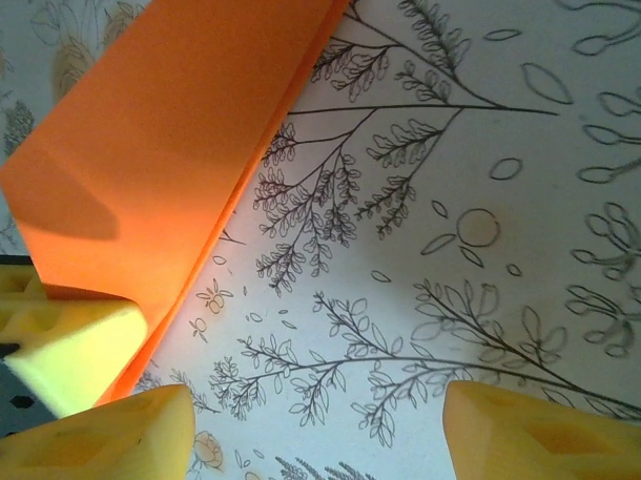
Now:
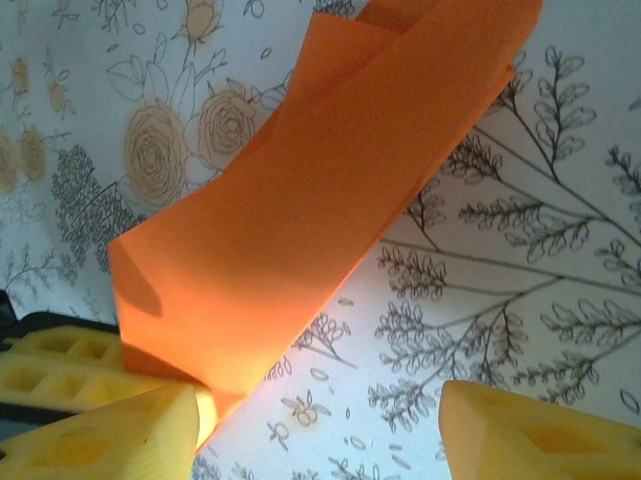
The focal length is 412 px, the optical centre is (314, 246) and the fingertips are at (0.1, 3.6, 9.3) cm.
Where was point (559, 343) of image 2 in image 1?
[383, 171]
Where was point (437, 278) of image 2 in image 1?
[289, 139]
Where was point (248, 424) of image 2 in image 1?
[175, 328]
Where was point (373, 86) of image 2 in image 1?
out of view
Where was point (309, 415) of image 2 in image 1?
[217, 302]
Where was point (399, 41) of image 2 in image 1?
out of view
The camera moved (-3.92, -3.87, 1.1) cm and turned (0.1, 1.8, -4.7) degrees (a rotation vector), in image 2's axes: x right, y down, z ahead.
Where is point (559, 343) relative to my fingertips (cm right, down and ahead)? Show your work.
Same point in image 1: (383, 171)
Lens distortion: small
With the camera's turn undone = (383, 171) rotated by (-0.1, -1.8, 4.7) degrees = (376, 177)
Parallax in x = 376 - 559 = -183 px
Pixels from centre = 376 - 314 = 62 px
Depth = (focal length × move right - pixels from centre × move ahead) / parallax = (412 × (-3.92) - 62 × 1.1) / (-183) = (-1615.04 - 68.2) / (-183) = -1683.24 / (-183) = 9.2 cm
Right of the camera = (x - centre x) × depth / focal length = (559 - 314) × 9.2 / 412 = 5.5 cm
Down from the camera = (y - centre y) × depth / focal length = (343 - 246) × 9.2 / 412 = 2.2 cm
From the fingertips = (right, down, depth) - fingertips = (5.5, 2.2, 9.2) - (0.1, 3.6, 9.3) = (5.4, -1.4, -0.1) cm
Would closing now pinch that exact spot? no
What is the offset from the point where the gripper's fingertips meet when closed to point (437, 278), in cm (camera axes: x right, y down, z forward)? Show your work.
Same point in image 1: (289, 139)
Lens distortion: small
With the camera's turn undone = (289, 139) rotated by (-0.1, -1.8, 4.7) degrees = (285, 137)
Parallax in x = 285 - 437 = -152 px
Pixels from centre = 285 - 314 = -29 px
Depth = (focal length × move right - pixels from centre × move ahead) / parallax = (412 × (-3.92) - (-29) × 1.1) / (-152) = (-1615.04 - (-31.9)) / (-152) = -1583.14 / (-152) = 10.4 cm
Right of the camera = (x - centre x) × depth / focal length = (437 - 314) × 10.4 / 412 = 3.1 cm
Down from the camera = (y - centre y) × depth / focal length = (278 - 246) × 10.4 / 412 = 0.8 cm
From the fingertips = (right, down, depth) - fingertips = (3.1, 0.8, 10.4) - (0.1, 3.6, 9.3) = (3.0, -2.8, 1.1) cm
Would closing now pinch that exact spot? no
